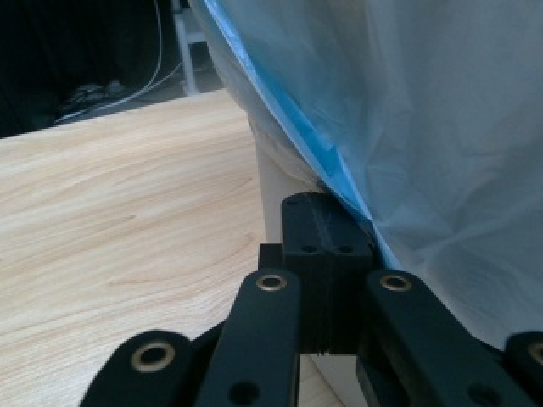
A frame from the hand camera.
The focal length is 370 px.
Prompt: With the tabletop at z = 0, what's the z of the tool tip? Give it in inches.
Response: 4.4 in.

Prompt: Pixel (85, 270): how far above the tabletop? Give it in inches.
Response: 0.0 in.

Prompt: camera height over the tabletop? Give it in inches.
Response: 7.7 in.

